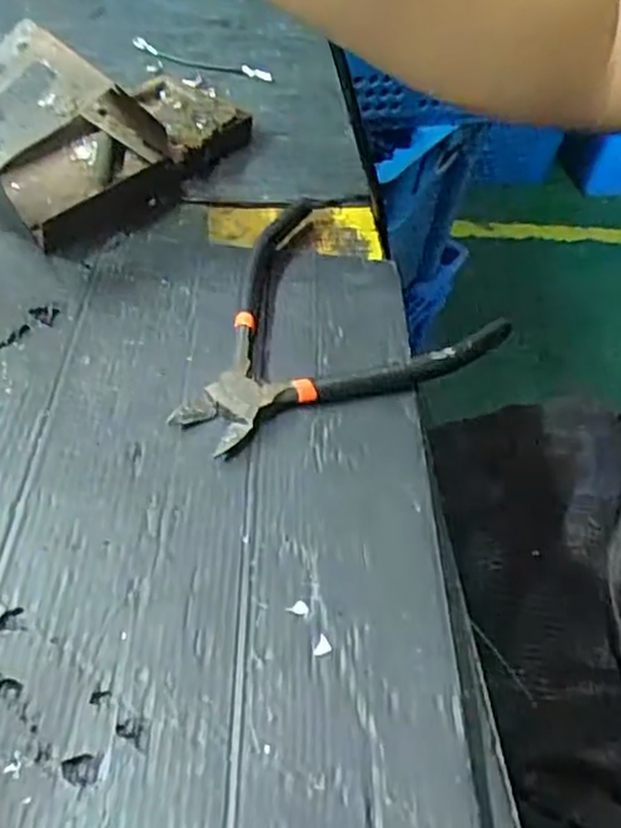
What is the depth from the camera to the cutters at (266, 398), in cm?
34.7
